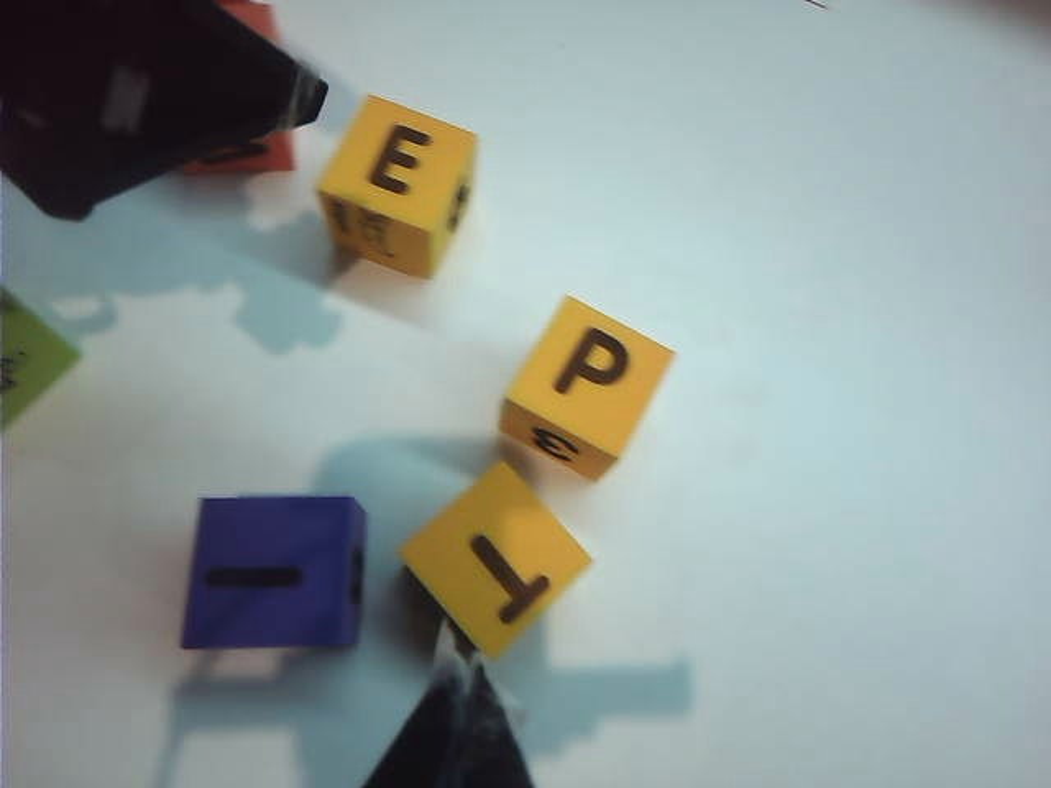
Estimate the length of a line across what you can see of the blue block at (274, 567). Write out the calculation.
Real span ≈ 4.9 cm
Edges: (274, 498), (274, 645)
Apparent span = 645 − 498 = 147 px
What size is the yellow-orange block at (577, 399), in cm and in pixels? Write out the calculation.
Real span ≈ 6.2 cm
Edges: (548, 454), (618, 324)
Apparent span = √((618 − 548)² + (454 − 324)²) = 148 px
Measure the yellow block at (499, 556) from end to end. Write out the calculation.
Real span ≈ 4.9 cm
Edges: (443, 606), (549, 513)
Apparent span = √((549 − 443)² + (606 − 513)²) = 141 px
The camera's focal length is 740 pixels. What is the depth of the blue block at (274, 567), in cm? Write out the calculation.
Distance = focal length × real span / apparent span = 740 × 4.9 / 147 = 24.7 cm
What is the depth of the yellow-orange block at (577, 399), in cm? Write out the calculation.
Distance = focal length × real span / apparent span = 740 × 6.2 / 148 = 31.0 cm
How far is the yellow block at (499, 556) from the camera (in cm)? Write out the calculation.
Distance = focal length × real span / apparent span = 740 × 4.9 / 141 = 25.7 cm
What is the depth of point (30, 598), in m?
0.29
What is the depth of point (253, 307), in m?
0.33
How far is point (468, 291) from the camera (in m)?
0.35
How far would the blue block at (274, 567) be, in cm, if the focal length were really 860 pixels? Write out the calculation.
Distance = focal length × real span / apparent span = 860 × 4.9 / 147 = 28.7 cm
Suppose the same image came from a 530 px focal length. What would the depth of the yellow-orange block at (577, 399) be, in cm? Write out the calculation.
Distance = focal length × real span / apparent span = 530 × 6.2 / 148 = 22.2 cm
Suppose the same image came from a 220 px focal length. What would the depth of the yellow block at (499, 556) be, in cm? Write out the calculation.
Distance = focal length × real span / apparent span = 220 × 4.9 / 141 = 7.6 cm
